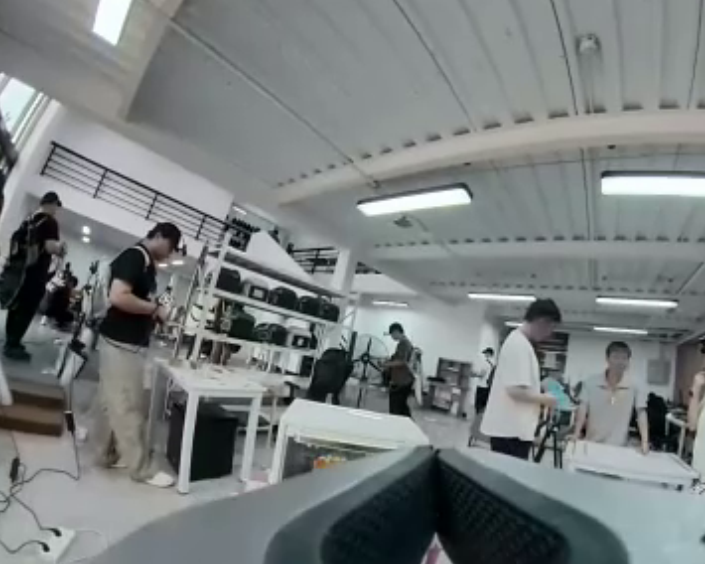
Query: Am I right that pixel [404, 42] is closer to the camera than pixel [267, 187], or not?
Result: Yes.
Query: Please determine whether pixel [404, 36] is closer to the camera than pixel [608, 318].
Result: Yes.
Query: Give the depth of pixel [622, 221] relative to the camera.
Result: Approximately 2.19 metres.
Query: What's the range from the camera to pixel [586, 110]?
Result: The depth is 1.37 metres.
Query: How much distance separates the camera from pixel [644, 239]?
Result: It's roughly 2.27 metres from the lens.
